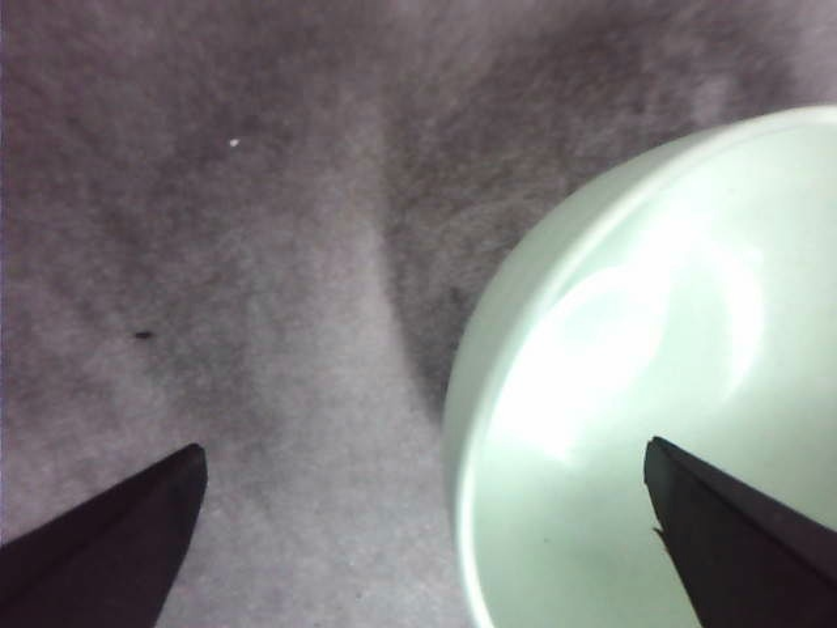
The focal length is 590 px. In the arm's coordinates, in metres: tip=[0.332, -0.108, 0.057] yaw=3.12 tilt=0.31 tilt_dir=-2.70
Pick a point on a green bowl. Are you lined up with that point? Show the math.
Green bowl: at (667, 306)
Where the gripper would land: (433, 457)
Gap right in the picture ~ 0.077 m
Gap up in the picture ~ 0.022 m
Picture right, in the arm's axes = (cos(yaw), sin(yaw)) = (cos(3.12), sin(3.12)) = (-1.000, 0.022)
Picture up, in the arm's axes = (-sin(yaw), cos(yaw)) = (-0.022, -1.000)
Move = gap right * picture right + gap up * picture up = 0.077 * (-1.000, 0.022) + 0.022 * (-0.022, -1.000) = (-0.077, -0.020) m
Target = tip + move = (0.332, -0.108) + (-0.077, -0.020) = (0.255, -0.128) m
Length of the move = sqrt((-0.077)**2 + (-0.020)**2) = 0.080 m
Lined up (within 0.02 m)? 0.080 >= 0.02, so no
